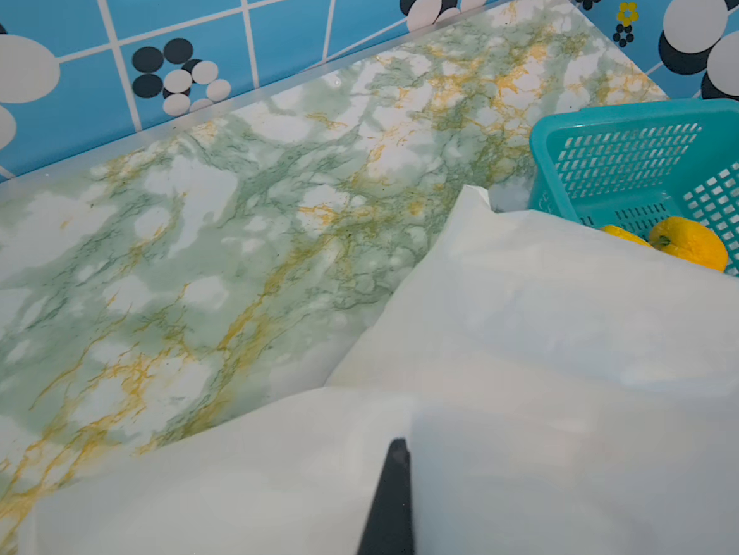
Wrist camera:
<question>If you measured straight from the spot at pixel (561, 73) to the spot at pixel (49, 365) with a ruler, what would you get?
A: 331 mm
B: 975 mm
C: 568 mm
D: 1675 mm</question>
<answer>C</answer>
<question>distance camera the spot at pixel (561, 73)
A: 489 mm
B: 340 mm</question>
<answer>A</answer>
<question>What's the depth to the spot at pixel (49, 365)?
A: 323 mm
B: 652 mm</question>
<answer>A</answer>
